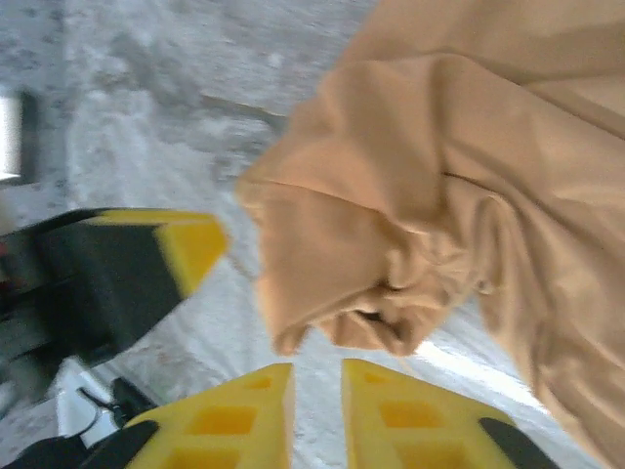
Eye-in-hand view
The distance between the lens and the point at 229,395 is 7.3 cm.
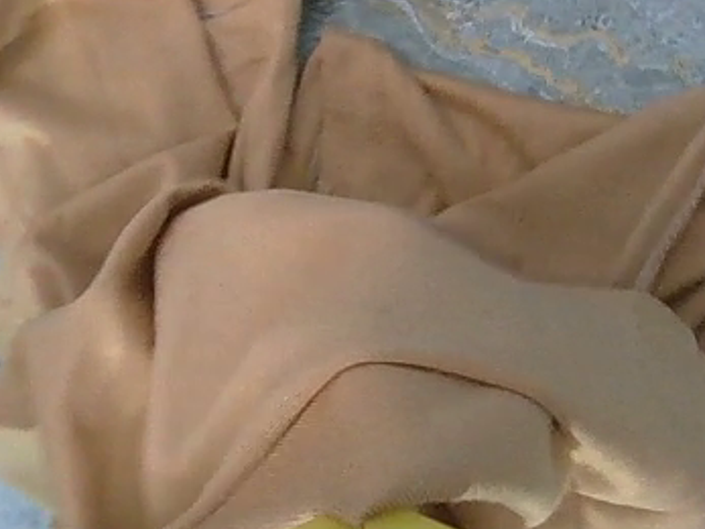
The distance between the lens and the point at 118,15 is 25.7 cm.
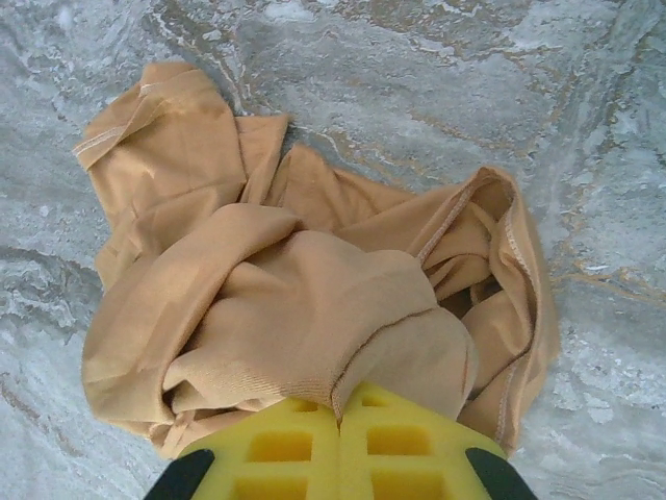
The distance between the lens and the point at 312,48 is 28.0 cm.
